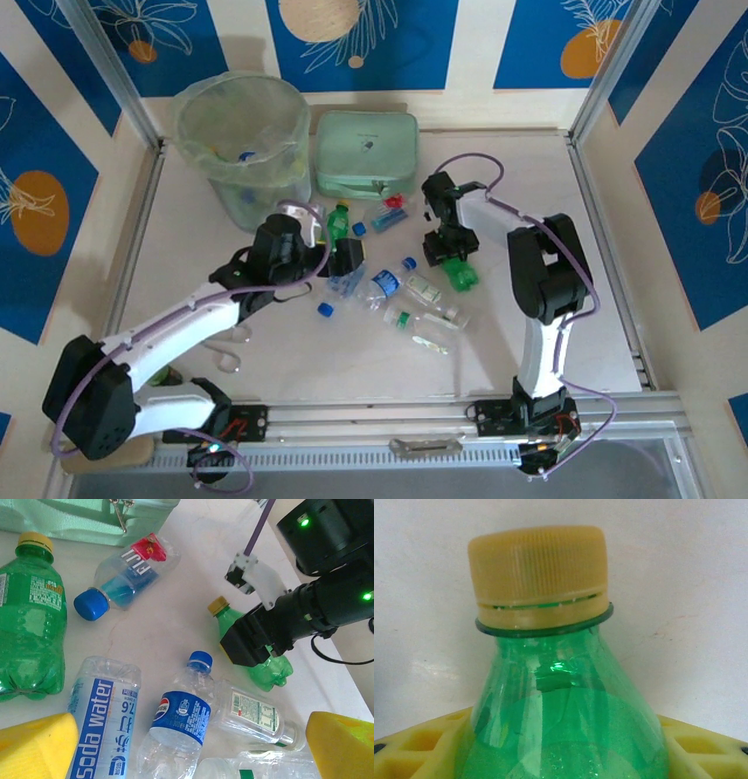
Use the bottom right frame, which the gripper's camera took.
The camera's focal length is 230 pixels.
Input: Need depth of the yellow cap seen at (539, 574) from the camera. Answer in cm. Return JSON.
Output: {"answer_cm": 7.2}
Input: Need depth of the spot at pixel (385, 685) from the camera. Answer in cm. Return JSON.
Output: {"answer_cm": 9.5}
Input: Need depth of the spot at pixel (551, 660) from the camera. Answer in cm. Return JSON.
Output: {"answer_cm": 8.4}
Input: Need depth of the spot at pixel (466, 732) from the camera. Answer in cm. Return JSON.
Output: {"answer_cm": 7.2}
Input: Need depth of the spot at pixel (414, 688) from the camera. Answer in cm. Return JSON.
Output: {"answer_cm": 9.6}
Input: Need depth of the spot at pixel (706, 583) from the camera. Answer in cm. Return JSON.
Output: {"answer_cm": 9.1}
